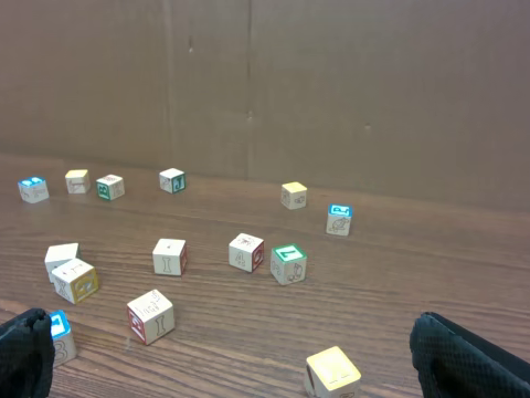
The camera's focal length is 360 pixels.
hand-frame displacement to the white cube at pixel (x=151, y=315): Left: 0.078m, down: 0.149m and forward: 0.165m
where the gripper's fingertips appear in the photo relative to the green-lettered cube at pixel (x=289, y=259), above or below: Below
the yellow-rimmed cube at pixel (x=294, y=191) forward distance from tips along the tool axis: 0.414m
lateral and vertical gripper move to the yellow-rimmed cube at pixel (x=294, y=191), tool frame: Right: 0.076m and down: 0.141m
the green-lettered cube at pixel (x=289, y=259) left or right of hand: Right
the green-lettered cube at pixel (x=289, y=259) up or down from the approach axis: Down
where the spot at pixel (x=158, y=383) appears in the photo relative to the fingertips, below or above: Below
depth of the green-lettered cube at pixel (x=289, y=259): 0.377m
